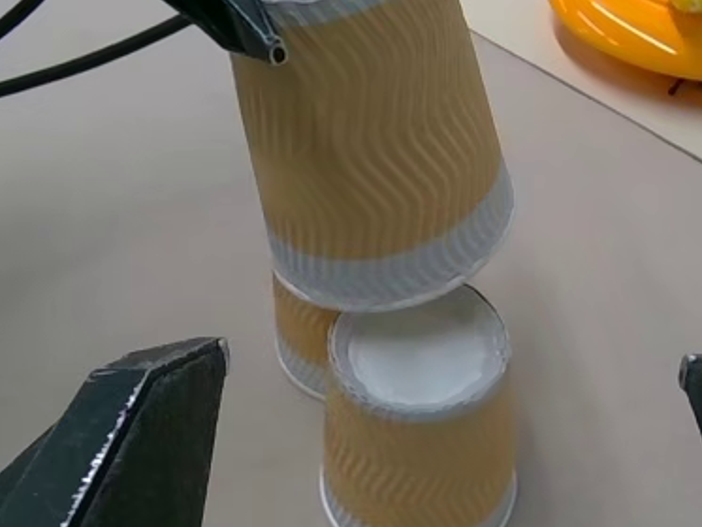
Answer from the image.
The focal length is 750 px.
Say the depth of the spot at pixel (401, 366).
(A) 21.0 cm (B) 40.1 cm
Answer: (A)
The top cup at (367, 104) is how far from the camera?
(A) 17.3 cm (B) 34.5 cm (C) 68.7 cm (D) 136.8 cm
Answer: (A)
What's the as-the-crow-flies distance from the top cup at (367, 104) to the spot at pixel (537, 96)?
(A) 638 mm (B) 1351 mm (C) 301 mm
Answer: (C)
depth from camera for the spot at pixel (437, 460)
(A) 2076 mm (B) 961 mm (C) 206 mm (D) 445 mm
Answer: (C)
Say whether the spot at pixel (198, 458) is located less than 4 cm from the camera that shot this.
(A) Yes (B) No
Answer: (B)
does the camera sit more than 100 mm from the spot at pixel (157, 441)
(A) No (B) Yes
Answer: (A)
